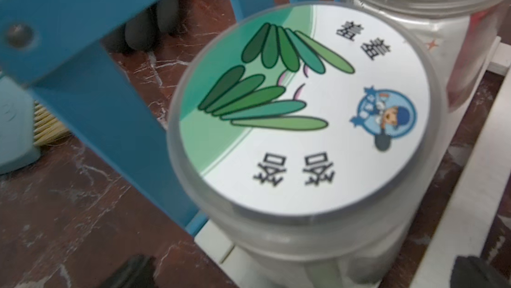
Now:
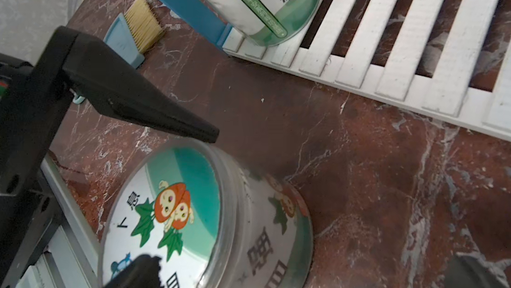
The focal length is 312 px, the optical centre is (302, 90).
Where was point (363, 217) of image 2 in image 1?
out of view
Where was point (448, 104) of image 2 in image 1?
out of view
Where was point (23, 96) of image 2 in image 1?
moved
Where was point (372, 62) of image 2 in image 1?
out of view
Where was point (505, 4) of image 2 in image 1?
out of view
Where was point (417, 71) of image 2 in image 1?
out of view
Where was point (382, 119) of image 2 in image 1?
out of view
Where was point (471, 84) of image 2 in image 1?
out of view
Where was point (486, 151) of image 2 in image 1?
out of view
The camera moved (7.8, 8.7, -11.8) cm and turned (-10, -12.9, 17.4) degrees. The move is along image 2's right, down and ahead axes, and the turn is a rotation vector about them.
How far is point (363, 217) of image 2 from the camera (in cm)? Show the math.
Match in image 1: out of view, so can't triangulate
Depth by eye ≈ 19.0 cm
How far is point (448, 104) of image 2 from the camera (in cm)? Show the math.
Match in image 1: out of view, so can't triangulate
Depth by eye ≈ 17.4 cm
